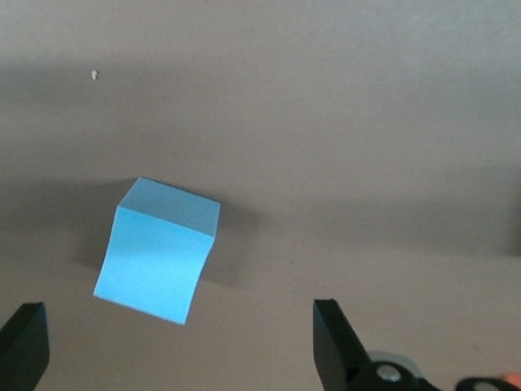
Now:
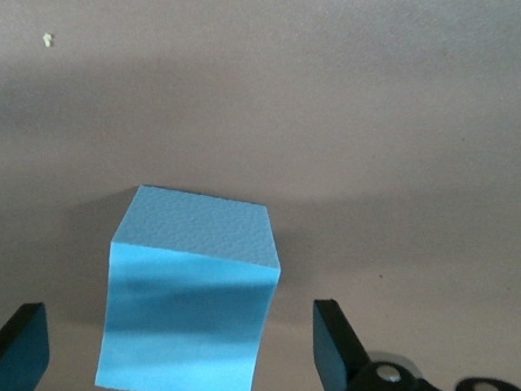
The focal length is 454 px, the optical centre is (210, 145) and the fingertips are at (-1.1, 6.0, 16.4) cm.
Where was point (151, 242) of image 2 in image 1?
[141, 210]
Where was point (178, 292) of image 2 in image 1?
[151, 242]
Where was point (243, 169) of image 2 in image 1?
[210, 176]
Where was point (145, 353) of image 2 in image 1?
[126, 278]
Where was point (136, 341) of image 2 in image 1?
[121, 270]
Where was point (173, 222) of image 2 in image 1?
[157, 202]
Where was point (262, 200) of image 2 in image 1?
[220, 198]
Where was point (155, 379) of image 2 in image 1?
[129, 296]
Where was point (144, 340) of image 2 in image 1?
[126, 269]
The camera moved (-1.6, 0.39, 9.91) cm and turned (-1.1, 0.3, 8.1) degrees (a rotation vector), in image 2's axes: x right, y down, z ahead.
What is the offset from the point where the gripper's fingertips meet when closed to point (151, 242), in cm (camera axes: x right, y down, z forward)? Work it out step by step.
In image 1: (141, 210)
Lens distortion: small
With the camera's turn undone = (141, 210) rotated by (1.1, -0.3, -8.1) degrees = (148, 210)
Shift in y = 210 - 242 = -32 px
Pixels from centre = 210 - 145 = 65 px
Depth = (focal length × move down - pixels from centre × move ahead) / shift = (454 × 0.39 - 65 × 9.91) / (-32) = (177.06 - 644.15) / (-32) = -467.09 / (-32) = 14.6 cm
Right of the camera = (x - centre x) × depth / focal length = (151 - 210) × 14.6 / 454 = -1.9 cm
Down from the camera = (y - centre y) × depth / focal length = (242 - 145) × 14.6 / 454 = 3.1 cm
Offset = (right, down, depth) - fingertips = (-1.9, 3.1, 14.6) - (-1.1, 6.0, 16.4) = (-0.8, -2.9, -1.8) cm
Would the fingertips close on that exact spot? no
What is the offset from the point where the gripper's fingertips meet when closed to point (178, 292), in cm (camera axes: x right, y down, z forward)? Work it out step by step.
In image 1: (151, 242)
Lens distortion: small
With the camera's turn undone = (151, 242) rotated by (1.1, -0.3, -8.1) degrees = (162, 240)
Shift in y = 240 - 292 = -52 px
Pixels from centre = 240 - 145 = 95 px
Depth = (focal length × move down - pixels from centre × move ahead) / shift = (454 × 0.39 - 95 × 9.91) / (-52) = (177.06 - 941.45) / (-52) = -764.39 / (-52) = 14.7 cm
Right of the camera = (x - centre x) × depth / focal length = (178 - 210) × 14.7 / 454 = -1.0 cm
Down from the camera = (y - centre y) × depth / focal length = (292 - 145) × 14.7 / 454 = 4.8 cm
Offset = (right, down, depth) - fingertips = (-1.0, 4.8, 14.7) - (-1.1, 6.0, 16.4) = (0.1, -1.2, -1.7) cm
Would the fingertips close on that exact spot? maybe
